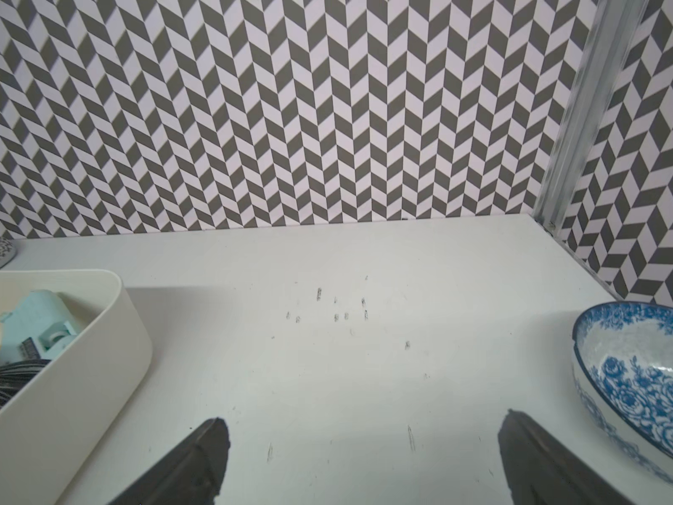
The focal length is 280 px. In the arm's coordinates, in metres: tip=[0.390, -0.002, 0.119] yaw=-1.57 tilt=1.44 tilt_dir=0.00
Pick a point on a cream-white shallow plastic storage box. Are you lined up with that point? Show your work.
Cream-white shallow plastic storage box: pixel (18, 463)
Going straight down, the gripper lands: below the image
Gap right in the image ~ -0.179 m
Gap up in the image ~ 0.017 m
Image right, in the arm's axes = (cos(yaw), sin(yaw)) = (cos(-1.57), sin(-1.57)) = (0.001, -1.000)
Image up, in the arm's axes = (-sin(yaw), cos(yaw)) = (1.000, 0.001)
Move = gap right * image right + gap up * image up = -0.179 * (0.001, -1.000) + 0.017 * (1.000, 0.001) = (0.017, 0.179) m
Target = tip + move = (0.390, -0.002) + (0.017, 0.179) = (0.407, 0.177) m
Length of the move = sqrt(0.017**2 + 0.179**2) = 0.180 m
Lined up (within 0.02 m)? 0.180 >= 0.02, so no
